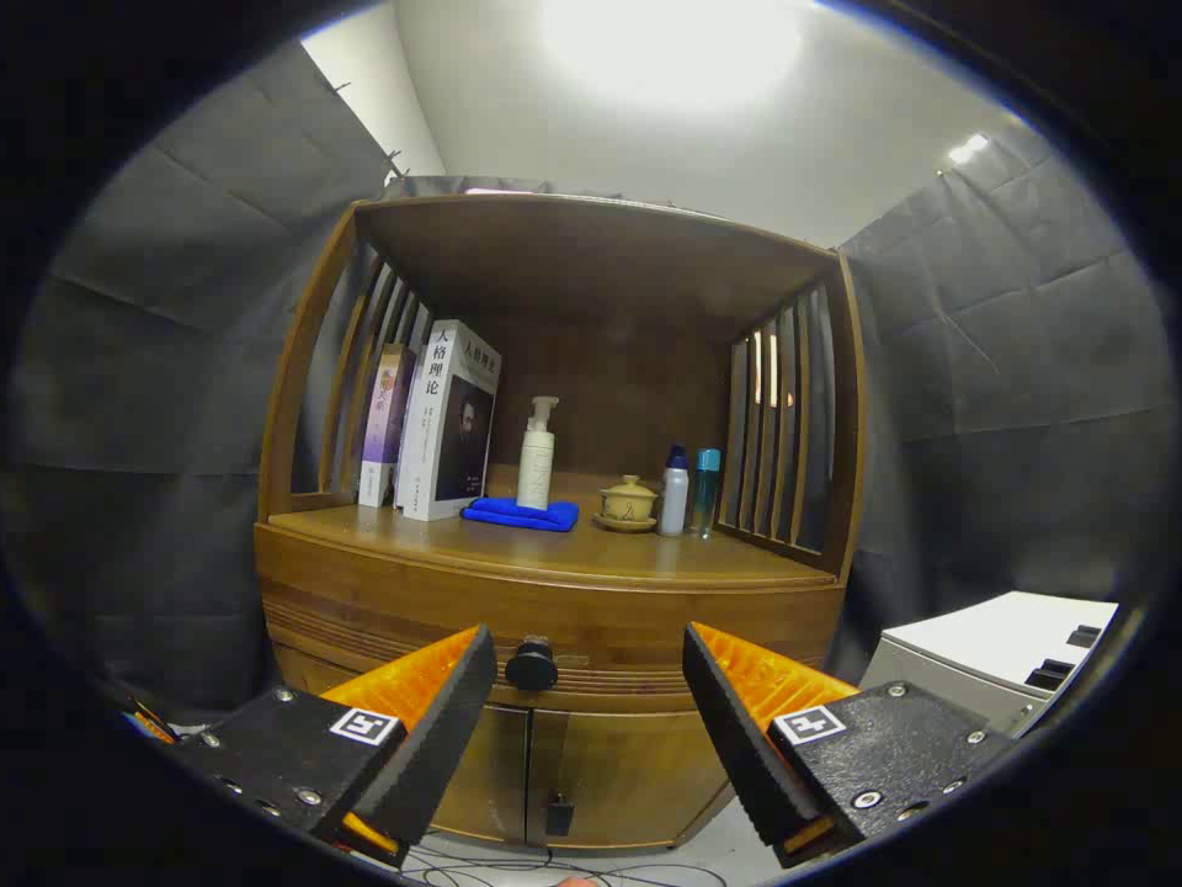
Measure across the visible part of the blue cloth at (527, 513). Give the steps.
Physical size ≈ 14.2 cm
Edges: (463, 510), (576, 517)
Apparent size = √((576 - 463)² + (517 - 510)²) = 113 px
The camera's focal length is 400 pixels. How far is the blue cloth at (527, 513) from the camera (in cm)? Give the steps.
Depth = focal length × physical size / apparent size = 400 × 14.2 / 113 = 50.3 cm
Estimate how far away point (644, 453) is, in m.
0.661
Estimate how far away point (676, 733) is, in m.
0.268
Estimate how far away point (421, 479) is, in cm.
42.9
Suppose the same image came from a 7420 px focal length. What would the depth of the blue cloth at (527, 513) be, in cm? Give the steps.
Depth = focal length × physical size / apparent size = 7420 × 14.2 / 113 = 932.4 cm
